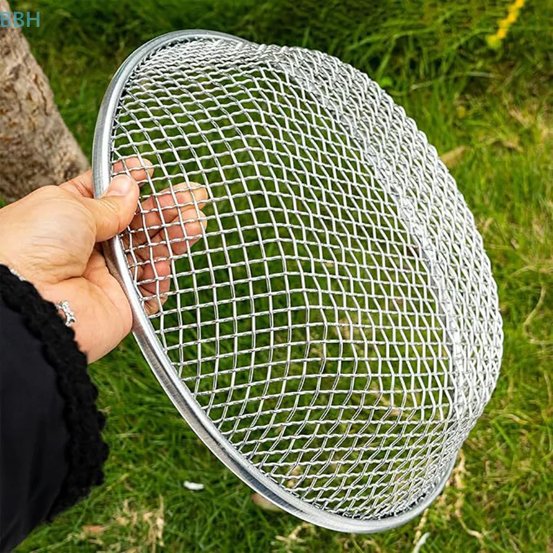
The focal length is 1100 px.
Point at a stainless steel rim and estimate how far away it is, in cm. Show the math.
Location: (164, 361)
Edges: (106, 92), (306, 520)
Size in pixels = sqrt((306 - 106)^2 + (520 - 92)^2) = 472 px
Actual size ≈ 22.4 cm
Distance from the camera = focal length * actual size / size in pixels = 1100 * 22.4 / 472 = 52.2 cm
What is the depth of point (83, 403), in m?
0.479
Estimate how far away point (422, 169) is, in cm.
66.4
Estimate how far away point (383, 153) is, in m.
0.672
